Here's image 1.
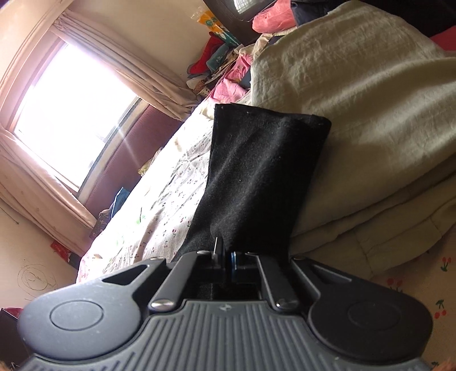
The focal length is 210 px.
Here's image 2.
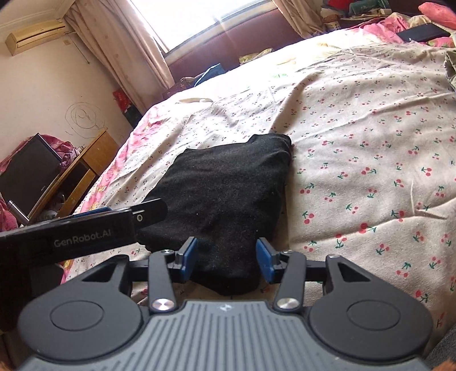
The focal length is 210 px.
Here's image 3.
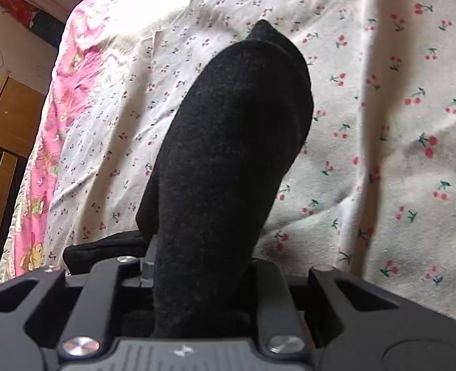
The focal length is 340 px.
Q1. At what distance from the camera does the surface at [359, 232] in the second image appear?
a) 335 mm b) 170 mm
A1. b

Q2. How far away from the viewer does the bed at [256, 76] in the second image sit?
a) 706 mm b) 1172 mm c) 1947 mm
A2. a

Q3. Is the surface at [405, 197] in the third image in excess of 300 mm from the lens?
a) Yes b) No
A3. b

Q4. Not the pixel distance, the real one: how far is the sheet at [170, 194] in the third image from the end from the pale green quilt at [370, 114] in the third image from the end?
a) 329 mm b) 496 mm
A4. b

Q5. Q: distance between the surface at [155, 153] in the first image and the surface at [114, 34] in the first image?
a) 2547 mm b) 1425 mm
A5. b

